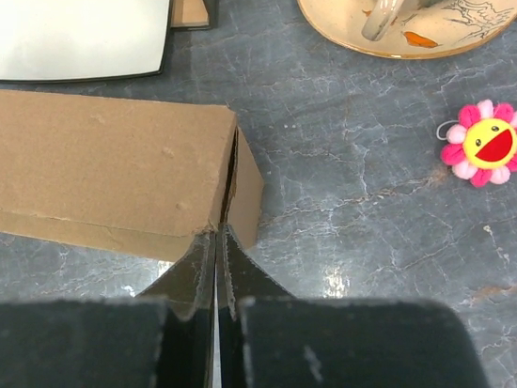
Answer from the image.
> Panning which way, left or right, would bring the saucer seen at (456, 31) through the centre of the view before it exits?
Right.
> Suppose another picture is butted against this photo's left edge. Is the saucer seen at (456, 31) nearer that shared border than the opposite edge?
No.
